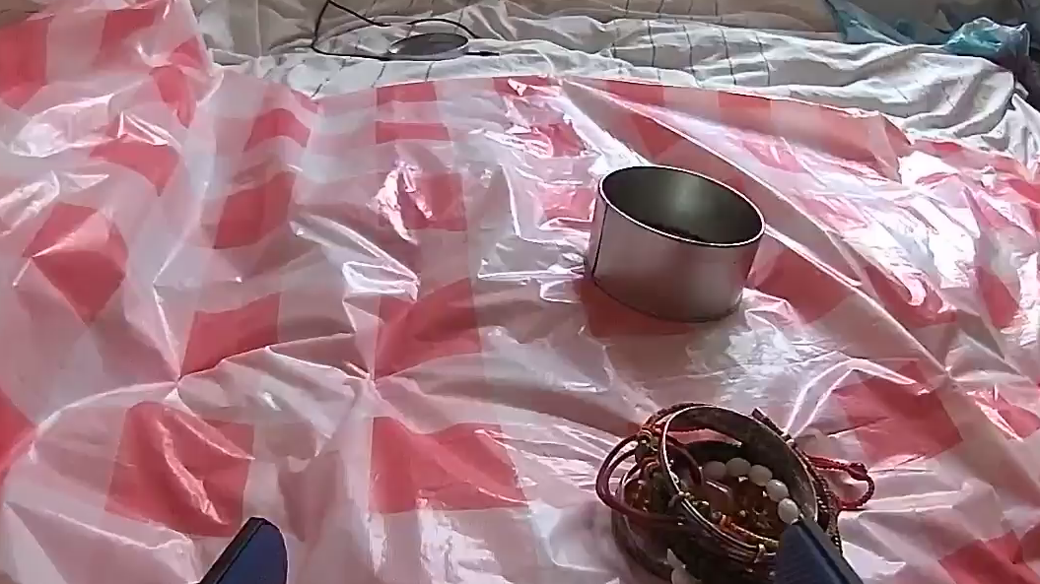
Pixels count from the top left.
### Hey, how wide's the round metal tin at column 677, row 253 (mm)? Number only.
90

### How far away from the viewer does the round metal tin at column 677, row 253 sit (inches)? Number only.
11.8

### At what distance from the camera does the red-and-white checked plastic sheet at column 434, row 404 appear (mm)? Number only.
266

